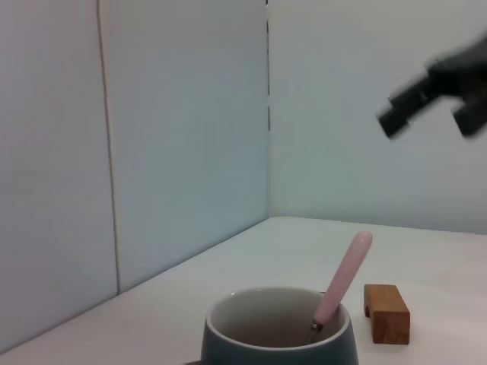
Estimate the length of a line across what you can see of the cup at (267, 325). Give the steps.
True size ≈ 7.5 cm
Edge pixels: (205, 325), (351, 325)
Size in pixels = 351 − 205 = 146 px
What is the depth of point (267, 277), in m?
0.540
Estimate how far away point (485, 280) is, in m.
0.512
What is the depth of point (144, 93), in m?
0.508
